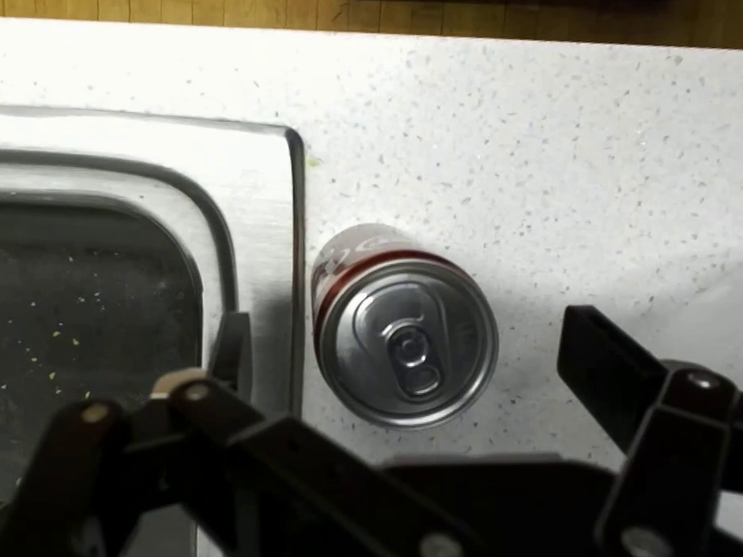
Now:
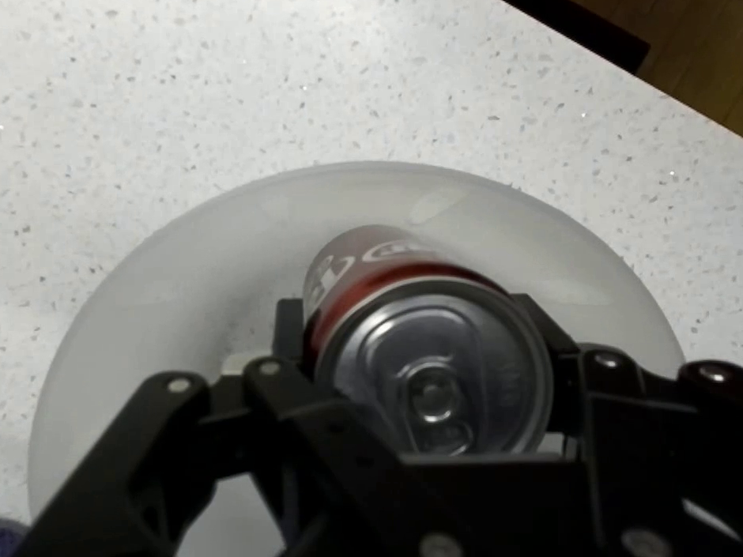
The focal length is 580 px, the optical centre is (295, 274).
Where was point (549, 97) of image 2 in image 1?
out of view
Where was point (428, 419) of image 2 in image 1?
moved
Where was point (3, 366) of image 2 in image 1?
hidden
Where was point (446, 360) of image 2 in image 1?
moved
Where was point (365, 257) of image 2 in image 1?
moved
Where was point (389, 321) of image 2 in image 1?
moved
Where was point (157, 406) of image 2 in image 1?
on the gripper
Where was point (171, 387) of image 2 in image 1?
on the gripper
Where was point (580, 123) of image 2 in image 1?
out of view
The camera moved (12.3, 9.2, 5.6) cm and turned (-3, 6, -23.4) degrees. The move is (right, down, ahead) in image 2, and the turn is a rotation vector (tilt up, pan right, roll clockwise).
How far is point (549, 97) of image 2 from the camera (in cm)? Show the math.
In image 1: out of view, so can't triangulate
Depth by eye ≈ 23.7 cm
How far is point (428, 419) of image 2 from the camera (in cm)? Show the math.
In image 1: it moved, so can't triangulate
Depth by eye ≈ 13.8 cm
